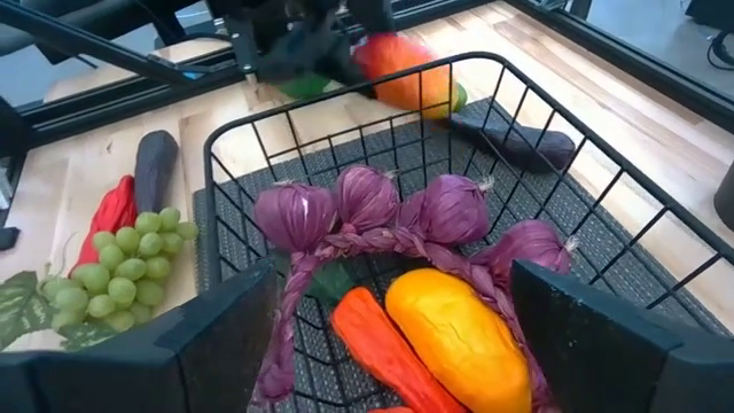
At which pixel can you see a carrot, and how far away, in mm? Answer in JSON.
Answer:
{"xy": [384, 343], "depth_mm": 241}

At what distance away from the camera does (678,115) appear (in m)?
0.393

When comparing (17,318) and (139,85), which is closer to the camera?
(17,318)

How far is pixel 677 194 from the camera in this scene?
1.085 ft

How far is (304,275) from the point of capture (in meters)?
0.233

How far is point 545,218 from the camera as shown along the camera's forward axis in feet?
1.075

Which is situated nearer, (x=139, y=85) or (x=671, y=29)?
(x=139, y=85)

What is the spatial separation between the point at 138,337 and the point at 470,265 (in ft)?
0.688

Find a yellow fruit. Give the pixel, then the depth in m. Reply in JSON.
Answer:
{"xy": [460, 327], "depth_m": 0.215}

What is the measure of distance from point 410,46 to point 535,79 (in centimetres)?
19.4

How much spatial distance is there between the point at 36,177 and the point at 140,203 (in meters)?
0.207

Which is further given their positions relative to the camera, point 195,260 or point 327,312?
point 195,260

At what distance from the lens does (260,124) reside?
1.524ft

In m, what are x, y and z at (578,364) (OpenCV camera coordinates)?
(0.046, 0.033, 0.079)

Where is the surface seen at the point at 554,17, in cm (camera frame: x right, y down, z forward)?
(27.0, -27.2, 52.3)

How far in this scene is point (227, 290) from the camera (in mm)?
82

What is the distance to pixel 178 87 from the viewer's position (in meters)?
0.512

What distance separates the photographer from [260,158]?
0.422 metres

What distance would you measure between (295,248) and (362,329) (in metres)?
0.071
